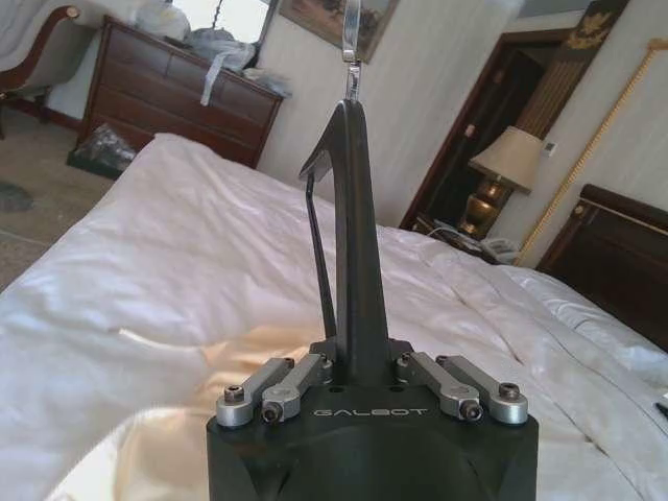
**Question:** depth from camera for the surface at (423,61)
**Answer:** 11.5 feet

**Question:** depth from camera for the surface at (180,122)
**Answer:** 9.2 feet

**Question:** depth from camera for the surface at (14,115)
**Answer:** 9.3 feet

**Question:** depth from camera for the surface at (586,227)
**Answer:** 7.2 feet

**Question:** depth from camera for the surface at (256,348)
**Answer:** 2.0 feet

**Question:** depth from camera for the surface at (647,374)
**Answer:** 4.9 feet

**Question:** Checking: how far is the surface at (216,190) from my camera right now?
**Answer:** 4.0 feet

